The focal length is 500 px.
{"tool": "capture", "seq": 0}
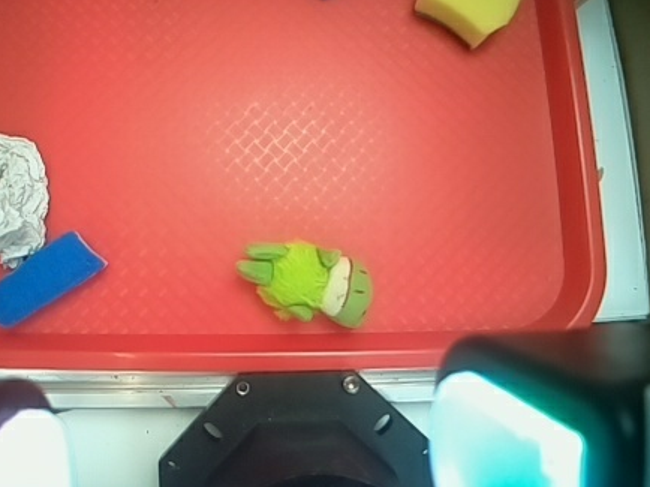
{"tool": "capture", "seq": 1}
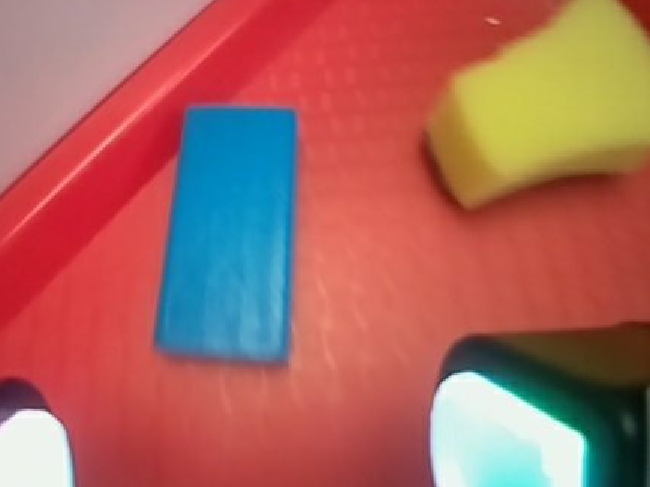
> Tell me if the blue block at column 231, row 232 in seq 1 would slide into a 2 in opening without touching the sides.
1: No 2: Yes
2: Yes
